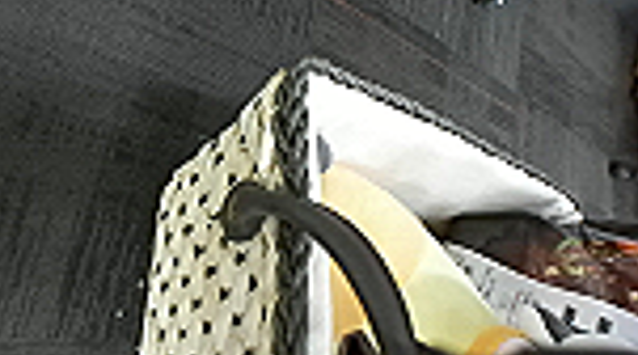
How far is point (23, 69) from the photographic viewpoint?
0.399 metres

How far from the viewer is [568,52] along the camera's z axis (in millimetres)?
1266

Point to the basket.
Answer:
[217,297]

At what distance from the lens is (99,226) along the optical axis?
42.9cm

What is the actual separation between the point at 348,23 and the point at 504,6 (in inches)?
23.45

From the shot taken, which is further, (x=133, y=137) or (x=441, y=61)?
(x=441, y=61)

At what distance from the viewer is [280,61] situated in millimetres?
601

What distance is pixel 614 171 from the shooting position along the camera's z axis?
134.9cm

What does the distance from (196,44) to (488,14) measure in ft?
2.598

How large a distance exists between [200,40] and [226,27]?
4.7 cm

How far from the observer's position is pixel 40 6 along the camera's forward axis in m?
0.415

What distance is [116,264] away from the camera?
0.436m

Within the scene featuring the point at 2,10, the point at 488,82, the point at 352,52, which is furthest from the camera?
the point at 488,82

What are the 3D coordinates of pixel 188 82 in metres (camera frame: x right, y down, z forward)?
(-0.177, -0.128, 0.507)

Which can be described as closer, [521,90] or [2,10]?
[2,10]

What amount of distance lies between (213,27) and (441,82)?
0.509 metres

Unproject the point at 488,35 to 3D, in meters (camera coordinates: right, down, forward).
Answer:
(0.424, -0.356, 0.978)

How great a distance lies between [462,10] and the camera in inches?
36.41
